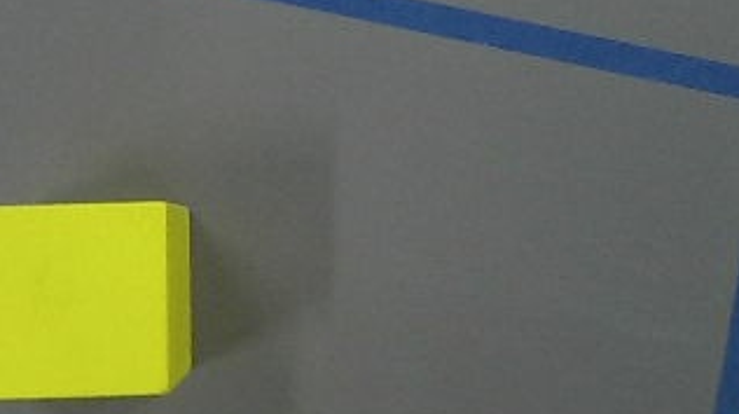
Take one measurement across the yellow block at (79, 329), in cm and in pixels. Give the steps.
True size ≈ 4.9 cm
Edge pixels: (79, 204), (79, 398)
Apparent size = 398 − 204 = 194 px
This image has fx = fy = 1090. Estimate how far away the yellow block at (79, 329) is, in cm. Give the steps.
Distance = focal length × true size ÷ apparent size = 1090 × 4.9 ÷ 194 = 27.5 cm
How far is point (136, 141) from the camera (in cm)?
32.7
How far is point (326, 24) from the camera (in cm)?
33.2
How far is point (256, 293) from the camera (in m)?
0.326
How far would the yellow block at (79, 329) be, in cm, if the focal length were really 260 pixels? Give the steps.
Distance = focal length × true size ÷ apparent size = 260 × 4.9 ÷ 194 = 6.6 cm
